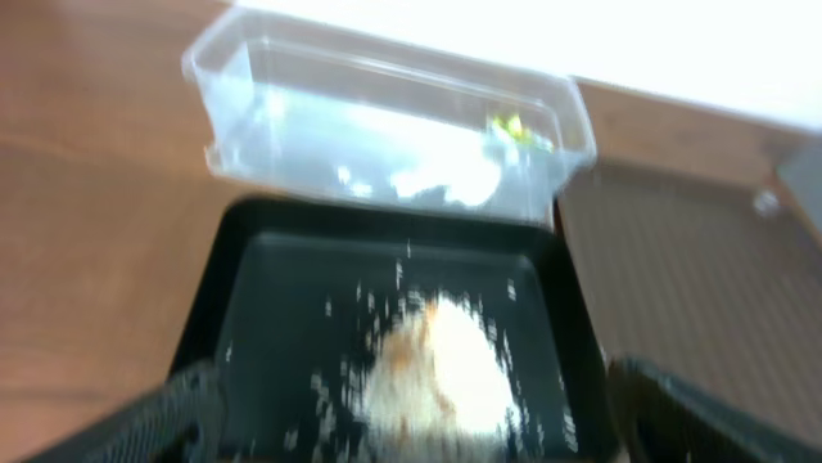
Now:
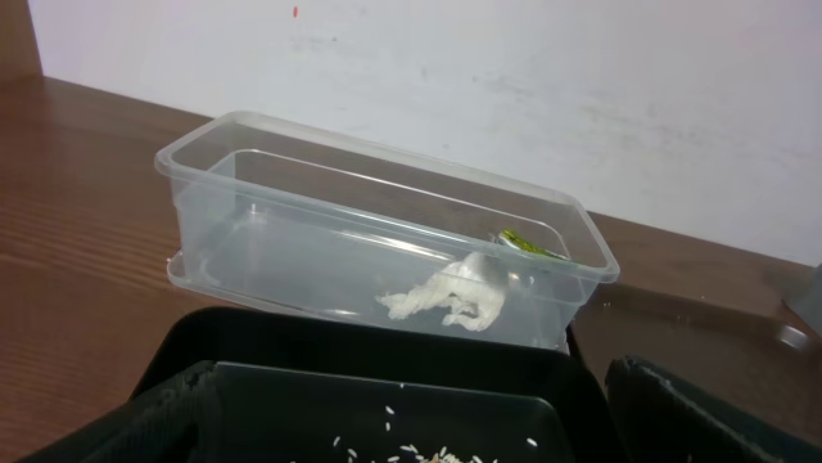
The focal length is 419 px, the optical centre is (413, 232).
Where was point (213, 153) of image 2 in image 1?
[228, 48]
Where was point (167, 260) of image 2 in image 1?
[204, 149]
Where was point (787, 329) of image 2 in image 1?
[763, 196]
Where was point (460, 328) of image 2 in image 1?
[459, 204]
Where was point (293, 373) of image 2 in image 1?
[321, 241]
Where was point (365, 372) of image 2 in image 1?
[379, 239]
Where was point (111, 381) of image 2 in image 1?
[183, 250]
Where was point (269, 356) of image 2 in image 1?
[301, 229]
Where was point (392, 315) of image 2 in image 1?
[400, 193]
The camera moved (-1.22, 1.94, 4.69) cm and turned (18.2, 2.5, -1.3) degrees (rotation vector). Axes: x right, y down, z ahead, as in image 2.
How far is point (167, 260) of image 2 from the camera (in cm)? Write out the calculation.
Same point in image 1: (204, 149)
Lens distortion: small
With the camera's turn undone = (204, 149) rotated by (-18.2, -2.5, 1.3) degrees = (184, 278)
Shift in y = 278 - 260 = 18 px
Pixels from centre = 278 - 232 = 46 px
Depth = (focal length * move down - pixels from centre * move ahead) / shift = (419 * 1.94 - 46 * 4.69) / 18 = (812.86 - 215.74) / 18 = 597.12 / 18 = 33.2 cm
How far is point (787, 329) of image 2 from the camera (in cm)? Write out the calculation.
Same point in image 1: (763, 196)
Lens distortion: small
With the camera's turn undone = (763, 196) rotated by (-18.2, -2.5, 1.3) degrees = (741, 338)
Shift in x = 741 - 787 = -46 px
Pixels from centre = 741 - 413 = 328 px
Depth = (focal length * move right - pixels from centre * move ahead) / shift = (419 * (-1.22) - 328 * 4.69) / (-46) = (-511.18 - 1538.32) / (-46) = -2049.5 / (-46) = 44.6 cm
